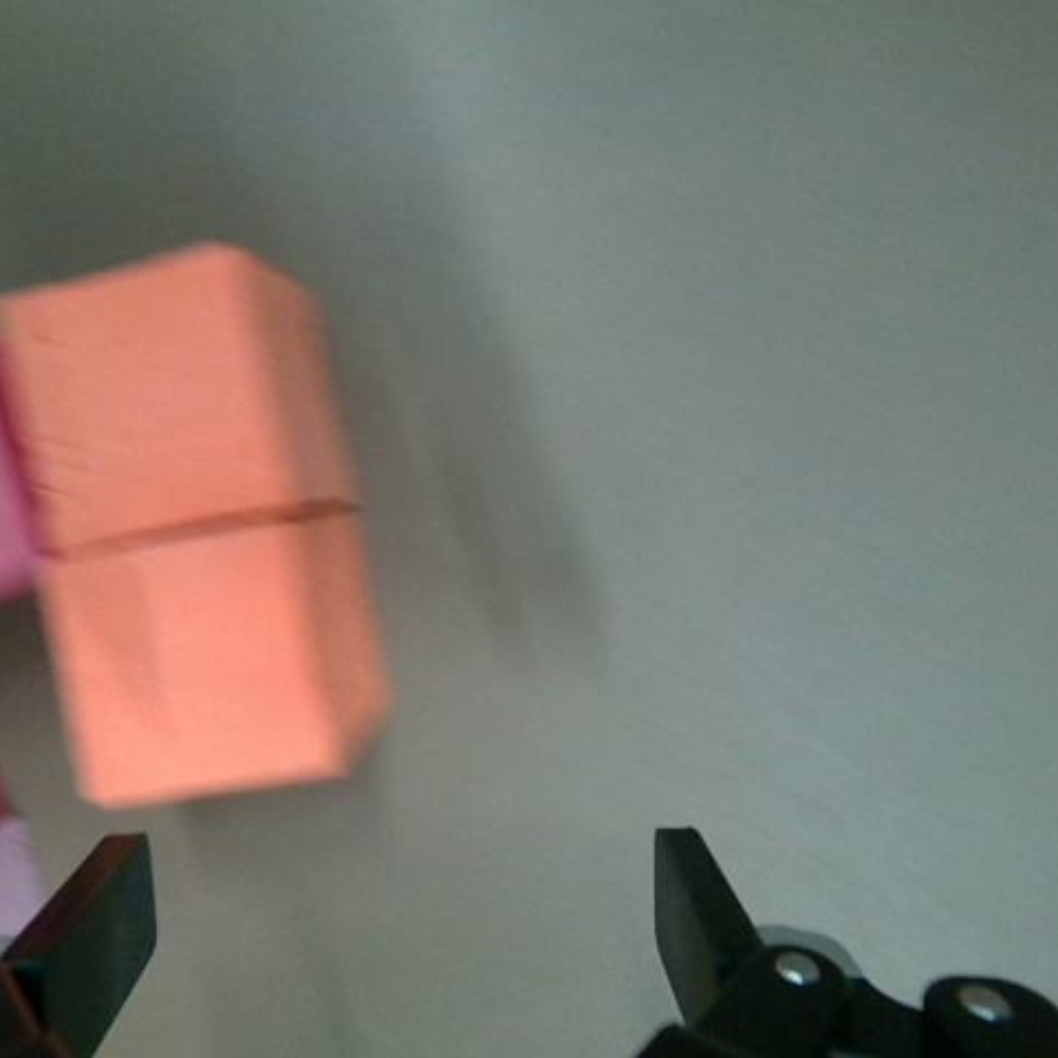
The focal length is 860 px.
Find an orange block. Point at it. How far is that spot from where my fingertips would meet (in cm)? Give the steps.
Where the fingertips would meet: at (405, 843), depth ≈ 16.4 cm
Orange block: at (219, 660), depth ≈ 19.5 cm
Forward = object depth − fingertip depth = 19.5 − 16.4 = 3.1 cm
Right of the fingertips ≈ -4.5 cm
Down from the fingertips ≈ -3.1 cm
Straight-line distance = √(forward² + right² + down²) = √(3.1² + (-4.5)² + (-3.1)²) = 6.3 cm
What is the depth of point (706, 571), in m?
0.240
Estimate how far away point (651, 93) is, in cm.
23.4
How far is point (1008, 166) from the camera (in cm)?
22.5
